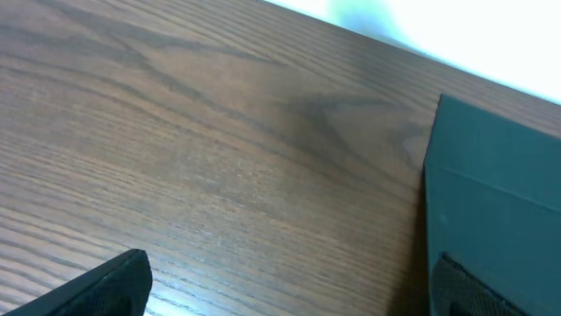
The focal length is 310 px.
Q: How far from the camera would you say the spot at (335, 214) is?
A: approximately 281 mm
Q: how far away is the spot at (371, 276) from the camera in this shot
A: approximately 272 mm
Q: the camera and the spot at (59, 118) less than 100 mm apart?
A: no
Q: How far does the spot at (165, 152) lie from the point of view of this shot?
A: approximately 281 mm
